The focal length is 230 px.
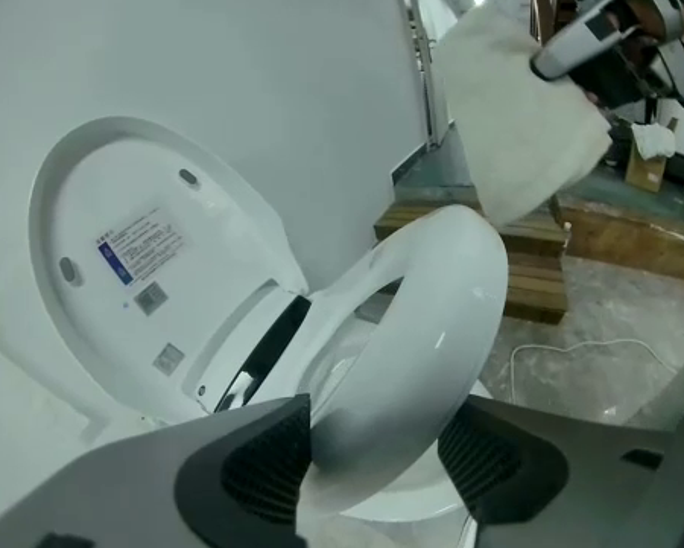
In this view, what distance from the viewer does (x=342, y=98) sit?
0.947m

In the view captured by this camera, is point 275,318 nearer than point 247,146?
Yes

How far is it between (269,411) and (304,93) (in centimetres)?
103.5

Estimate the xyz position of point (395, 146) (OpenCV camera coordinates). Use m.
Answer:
(0.348, -0.875, 1.434)

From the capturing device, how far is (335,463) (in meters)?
0.069

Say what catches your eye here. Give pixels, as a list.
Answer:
- seat ring (418, 343)

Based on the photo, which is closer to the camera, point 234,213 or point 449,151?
point 234,213

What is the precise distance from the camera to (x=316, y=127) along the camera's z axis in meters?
0.861

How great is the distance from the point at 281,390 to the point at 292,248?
56.1 centimetres

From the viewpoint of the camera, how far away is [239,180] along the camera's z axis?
41.9cm

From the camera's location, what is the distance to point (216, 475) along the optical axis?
35mm

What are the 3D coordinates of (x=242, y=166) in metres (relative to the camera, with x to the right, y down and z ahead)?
(-0.304, -0.323, 0.648)

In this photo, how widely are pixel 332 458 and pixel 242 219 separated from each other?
0.497 m

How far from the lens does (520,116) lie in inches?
5.20

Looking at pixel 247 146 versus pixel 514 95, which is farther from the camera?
pixel 247 146

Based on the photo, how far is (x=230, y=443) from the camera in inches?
1.84

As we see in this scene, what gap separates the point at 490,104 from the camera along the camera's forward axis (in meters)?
0.138

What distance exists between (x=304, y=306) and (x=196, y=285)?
225mm
